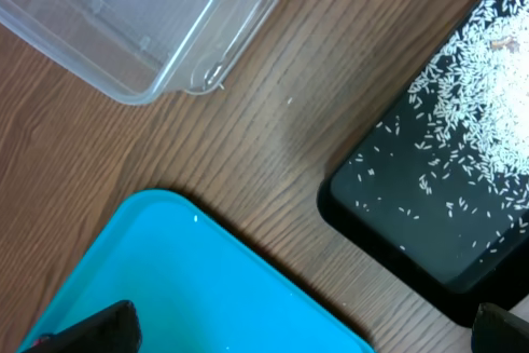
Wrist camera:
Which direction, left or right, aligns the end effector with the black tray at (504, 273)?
right
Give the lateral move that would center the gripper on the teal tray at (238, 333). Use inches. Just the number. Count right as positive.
-2.7
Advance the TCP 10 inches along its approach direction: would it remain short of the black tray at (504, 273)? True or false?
False.
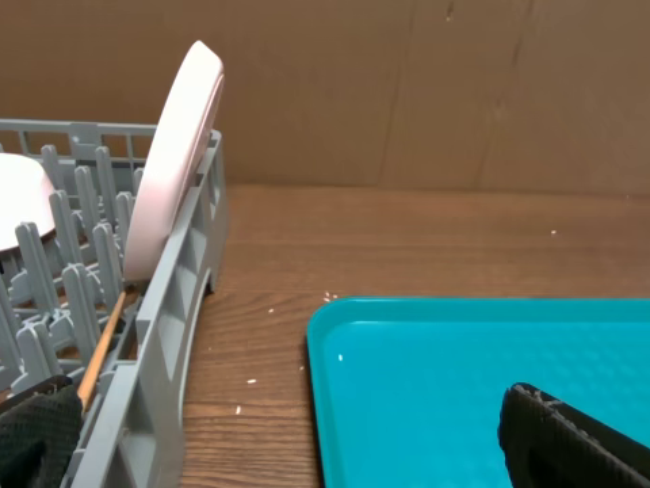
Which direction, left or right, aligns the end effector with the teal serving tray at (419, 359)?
right
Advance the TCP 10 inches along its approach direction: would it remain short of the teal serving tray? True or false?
False.
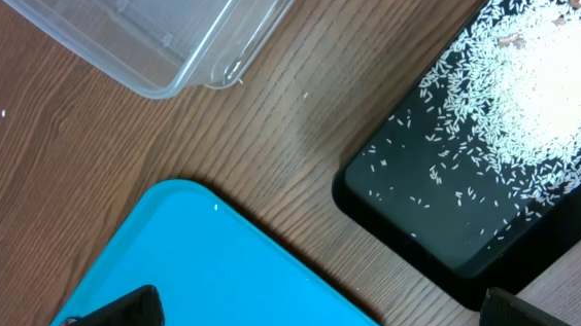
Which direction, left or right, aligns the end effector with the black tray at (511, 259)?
right
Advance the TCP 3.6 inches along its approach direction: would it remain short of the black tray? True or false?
True.
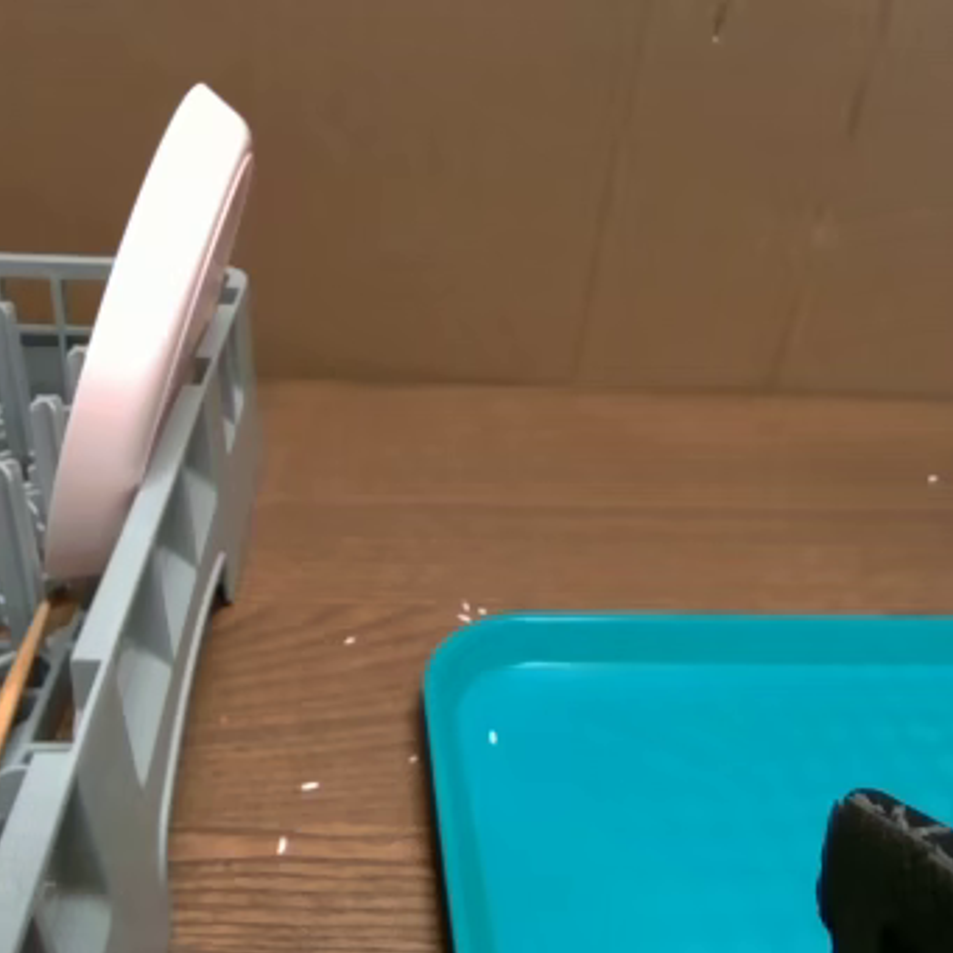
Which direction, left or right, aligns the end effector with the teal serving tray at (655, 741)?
right
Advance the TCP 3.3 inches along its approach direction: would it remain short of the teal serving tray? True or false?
True.
